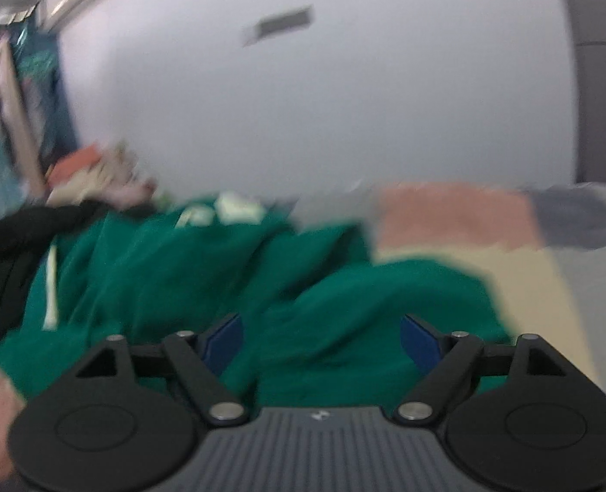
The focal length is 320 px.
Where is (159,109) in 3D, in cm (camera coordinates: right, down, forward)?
(-79.8, -74.8, 153.3)

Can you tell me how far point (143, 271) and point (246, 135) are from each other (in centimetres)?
138.0

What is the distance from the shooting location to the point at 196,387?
0.214 ft

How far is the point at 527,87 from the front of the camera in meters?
1.072

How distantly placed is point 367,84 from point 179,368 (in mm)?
1457

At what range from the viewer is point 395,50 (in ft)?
3.840

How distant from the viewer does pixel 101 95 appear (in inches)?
60.67

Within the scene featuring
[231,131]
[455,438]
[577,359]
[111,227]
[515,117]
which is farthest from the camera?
[231,131]

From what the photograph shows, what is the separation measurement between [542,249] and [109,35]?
2.166 meters

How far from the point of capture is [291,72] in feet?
4.347

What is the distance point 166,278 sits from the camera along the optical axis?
0.913 feet

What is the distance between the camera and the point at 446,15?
102.1cm

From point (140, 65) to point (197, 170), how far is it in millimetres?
722

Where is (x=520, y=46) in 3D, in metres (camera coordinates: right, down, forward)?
(0.961, -0.904, 0.983)

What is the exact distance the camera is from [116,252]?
1.104ft

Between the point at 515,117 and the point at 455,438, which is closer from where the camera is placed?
the point at 455,438

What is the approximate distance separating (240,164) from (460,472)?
1.678m

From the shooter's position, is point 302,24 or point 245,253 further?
point 302,24

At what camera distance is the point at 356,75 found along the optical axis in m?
1.273

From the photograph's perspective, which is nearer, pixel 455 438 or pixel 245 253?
pixel 455 438

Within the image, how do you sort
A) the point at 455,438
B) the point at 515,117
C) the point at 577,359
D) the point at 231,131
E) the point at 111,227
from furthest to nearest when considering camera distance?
the point at 231,131 → the point at 515,117 → the point at 111,227 → the point at 577,359 → the point at 455,438

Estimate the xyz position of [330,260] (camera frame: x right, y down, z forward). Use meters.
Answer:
(0.028, 0.014, 0.325)

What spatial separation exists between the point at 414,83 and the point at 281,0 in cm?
72.3
